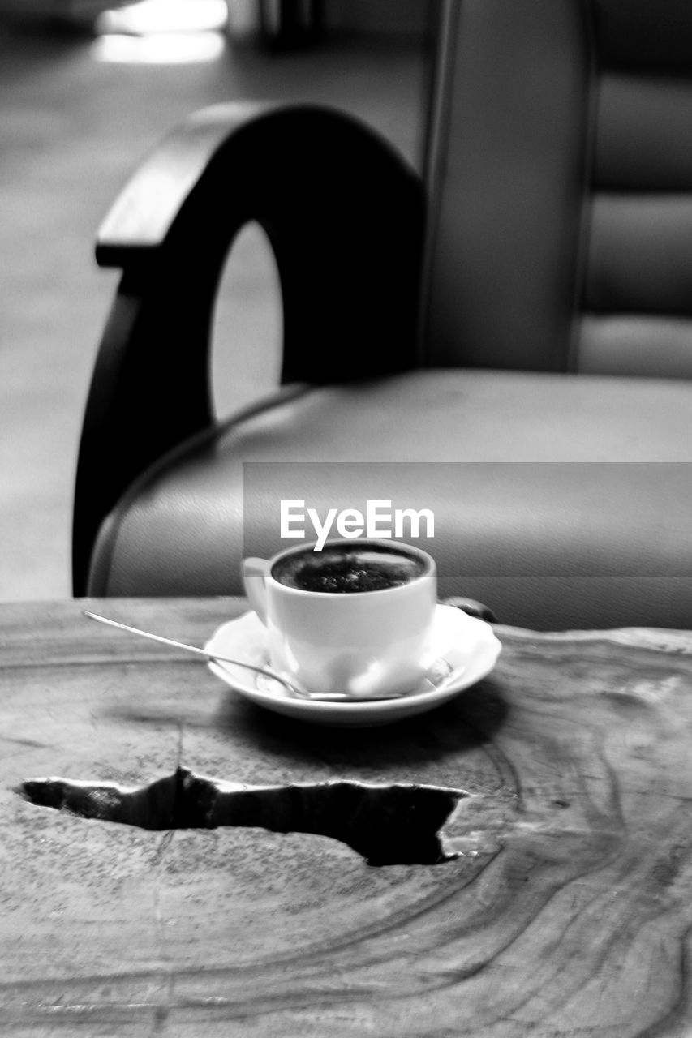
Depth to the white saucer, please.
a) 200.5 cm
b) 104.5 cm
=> b)
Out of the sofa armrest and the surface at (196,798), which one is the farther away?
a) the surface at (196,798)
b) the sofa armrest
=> b)
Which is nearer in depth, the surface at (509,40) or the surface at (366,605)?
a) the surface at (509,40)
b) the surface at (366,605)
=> b)
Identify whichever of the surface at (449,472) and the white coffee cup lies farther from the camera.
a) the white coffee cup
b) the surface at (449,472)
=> b)
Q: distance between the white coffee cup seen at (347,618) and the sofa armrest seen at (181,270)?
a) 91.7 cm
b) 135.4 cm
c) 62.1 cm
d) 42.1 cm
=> c)
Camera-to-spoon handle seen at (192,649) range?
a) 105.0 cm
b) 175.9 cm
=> a)
